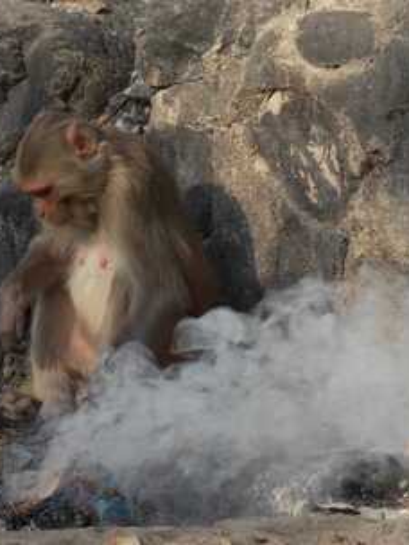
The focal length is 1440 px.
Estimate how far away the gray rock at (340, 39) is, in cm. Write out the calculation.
Edges: (295, 39), (375, 39)
Real size ≈ 29.9 cm
Size in pixels = 375 − 295 = 80 px
Distance = focal length × real size / size in pixels = 1440 × 29.9 / 80 = 538.2 cm
